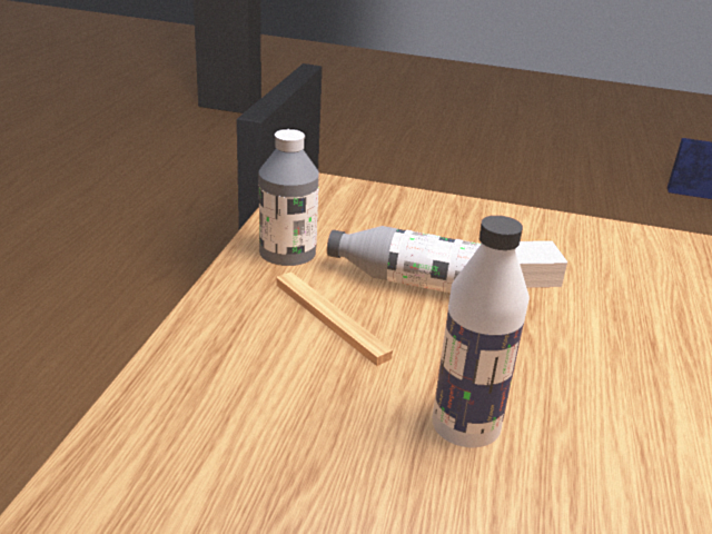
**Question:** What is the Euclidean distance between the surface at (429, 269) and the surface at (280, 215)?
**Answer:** 17 cm

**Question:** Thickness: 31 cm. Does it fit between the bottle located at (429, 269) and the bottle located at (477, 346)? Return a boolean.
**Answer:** False

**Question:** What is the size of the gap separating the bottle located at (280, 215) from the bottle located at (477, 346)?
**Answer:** 26 cm

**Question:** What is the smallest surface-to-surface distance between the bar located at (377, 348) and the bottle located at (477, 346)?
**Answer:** 7 cm

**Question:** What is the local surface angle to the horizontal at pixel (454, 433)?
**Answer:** 90°

